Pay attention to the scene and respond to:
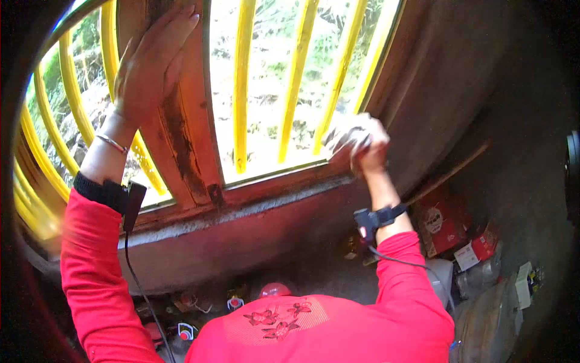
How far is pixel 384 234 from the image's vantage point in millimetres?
337

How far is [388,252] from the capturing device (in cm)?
31.0

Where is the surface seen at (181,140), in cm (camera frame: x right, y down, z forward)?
(-18.7, -6.2, 25.3)

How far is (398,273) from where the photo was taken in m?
0.25

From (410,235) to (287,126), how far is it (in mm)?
349

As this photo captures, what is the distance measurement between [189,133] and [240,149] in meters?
0.15

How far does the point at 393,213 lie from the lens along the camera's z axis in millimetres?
328

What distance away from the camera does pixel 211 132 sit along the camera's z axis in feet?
0.91

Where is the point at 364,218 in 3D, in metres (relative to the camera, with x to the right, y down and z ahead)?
(0.140, 0.082, 0.364)

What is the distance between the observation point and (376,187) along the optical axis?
0.36 m

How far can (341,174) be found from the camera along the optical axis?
56.5cm

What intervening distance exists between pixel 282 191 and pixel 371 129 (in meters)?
0.27

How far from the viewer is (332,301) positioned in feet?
0.73

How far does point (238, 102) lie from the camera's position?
306mm

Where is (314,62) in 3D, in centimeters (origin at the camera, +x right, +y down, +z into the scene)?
(17.9, -125.0, 171.7)
